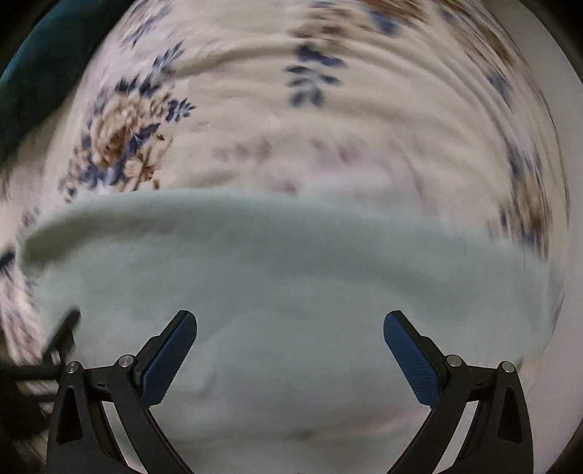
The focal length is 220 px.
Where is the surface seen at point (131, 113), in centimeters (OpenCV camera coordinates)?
(-21.0, -17.7, 19.7)

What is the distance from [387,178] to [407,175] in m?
0.024

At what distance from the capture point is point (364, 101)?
194mm

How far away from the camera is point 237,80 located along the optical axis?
19.4 centimetres

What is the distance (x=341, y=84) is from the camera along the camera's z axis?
7.58 inches

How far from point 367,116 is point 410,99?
0.220 ft

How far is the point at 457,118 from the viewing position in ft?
0.629

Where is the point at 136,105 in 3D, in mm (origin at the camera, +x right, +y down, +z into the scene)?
(-205, -188, 196)

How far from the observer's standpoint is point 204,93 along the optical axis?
0.644 feet

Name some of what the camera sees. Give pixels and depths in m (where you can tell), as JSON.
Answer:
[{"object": "floral bedspread", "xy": [292, 128], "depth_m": 0.200}, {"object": "pants", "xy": [292, 277]}]

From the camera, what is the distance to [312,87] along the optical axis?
0.194 metres

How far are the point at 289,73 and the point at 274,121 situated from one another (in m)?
0.068

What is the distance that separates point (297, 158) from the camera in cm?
20.4

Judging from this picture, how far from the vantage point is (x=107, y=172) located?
8.06 inches

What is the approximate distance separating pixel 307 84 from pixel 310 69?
0.025 metres
